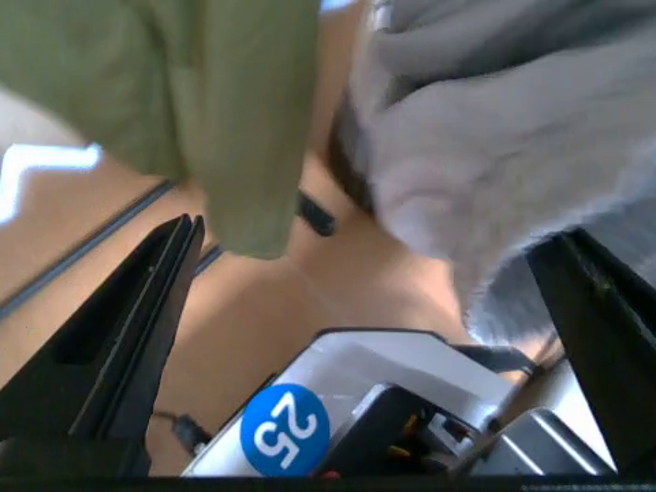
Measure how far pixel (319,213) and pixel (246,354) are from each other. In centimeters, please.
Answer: about 31 cm
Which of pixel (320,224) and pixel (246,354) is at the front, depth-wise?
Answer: pixel (246,354)
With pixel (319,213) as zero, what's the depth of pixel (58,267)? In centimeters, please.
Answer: about -15 cm
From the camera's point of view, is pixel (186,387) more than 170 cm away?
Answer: no
